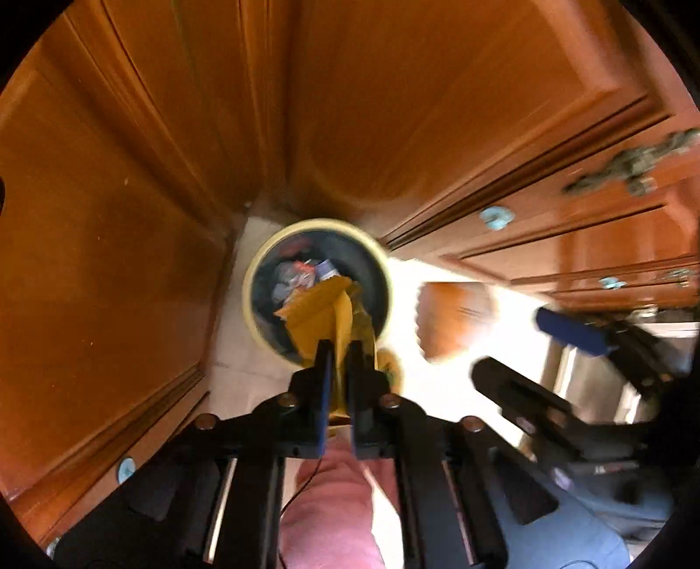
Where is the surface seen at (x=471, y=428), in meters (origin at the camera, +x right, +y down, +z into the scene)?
(0.038, 0.045, 0.065)

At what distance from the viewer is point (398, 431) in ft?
0.22

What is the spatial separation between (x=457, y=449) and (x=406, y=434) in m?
0.02

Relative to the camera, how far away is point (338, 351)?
117mm

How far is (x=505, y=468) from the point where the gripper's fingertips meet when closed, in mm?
93

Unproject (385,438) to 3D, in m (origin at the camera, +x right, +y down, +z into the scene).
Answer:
(0.012, 0.047, 0.069)

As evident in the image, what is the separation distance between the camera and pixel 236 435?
0.212 ft

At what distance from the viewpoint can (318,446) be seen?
0.217 feet

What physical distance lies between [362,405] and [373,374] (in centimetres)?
1.8

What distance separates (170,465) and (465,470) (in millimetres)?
80

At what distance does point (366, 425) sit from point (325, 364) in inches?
1.37

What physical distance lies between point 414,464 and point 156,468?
0.227 feet

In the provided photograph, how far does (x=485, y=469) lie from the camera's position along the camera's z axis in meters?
0.05

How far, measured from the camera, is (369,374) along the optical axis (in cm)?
9.9

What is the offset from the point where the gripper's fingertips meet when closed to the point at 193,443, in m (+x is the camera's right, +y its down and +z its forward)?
(-0.043, 0.013, -0.073)

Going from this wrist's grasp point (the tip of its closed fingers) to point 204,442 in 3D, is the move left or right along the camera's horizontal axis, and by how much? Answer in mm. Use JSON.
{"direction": "left", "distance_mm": 40}

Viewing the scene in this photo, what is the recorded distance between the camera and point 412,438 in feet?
0.20

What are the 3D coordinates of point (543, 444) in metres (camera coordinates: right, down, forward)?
(0.090, 0.076, 0.080)

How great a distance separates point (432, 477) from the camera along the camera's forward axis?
0.05 m

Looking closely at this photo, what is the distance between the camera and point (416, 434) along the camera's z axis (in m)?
0.06
